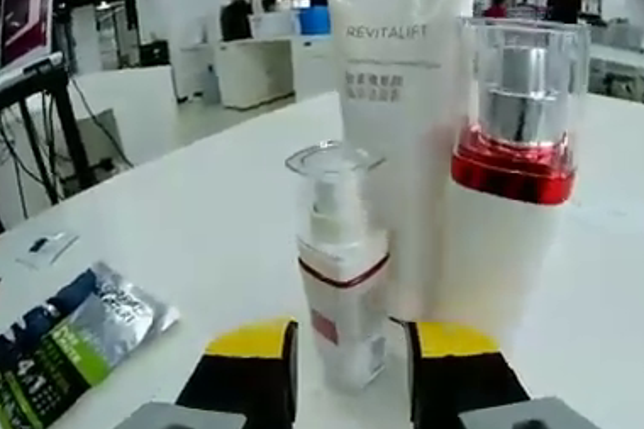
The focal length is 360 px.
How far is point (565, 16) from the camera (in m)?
3.275
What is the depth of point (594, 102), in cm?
63.7
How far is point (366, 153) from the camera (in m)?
0.132
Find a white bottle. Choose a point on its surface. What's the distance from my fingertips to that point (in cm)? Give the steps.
Where the fingertips would meet: pixel (380, 313), depth ≈ 12.8 cm
White bottle: pixel (341, 245), depth ≈ 12.2 cm
Ahead = object depth - fingertip depth = 12.2 - 12.8 = -0.6 cm
Right of the fingertips ≈ -1.4 cm
Down from the fingertips ≈ -2.8 cm
Total distance = √(ahead² + right² + down²) = √((-0.6)² + (-1.4)² + (-2.8)²) = 3.2 cm
